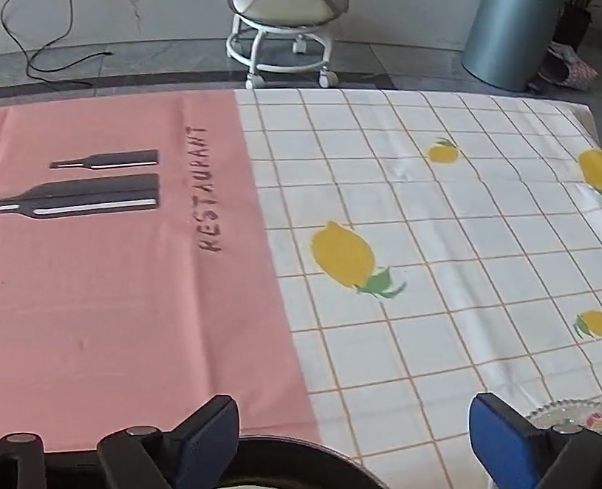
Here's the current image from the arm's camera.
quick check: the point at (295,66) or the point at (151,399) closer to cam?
the point at (151,399)

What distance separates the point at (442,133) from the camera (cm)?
56.5 cm

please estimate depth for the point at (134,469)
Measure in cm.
8.4 cm

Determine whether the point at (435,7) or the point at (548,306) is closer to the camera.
the point at (548,306)

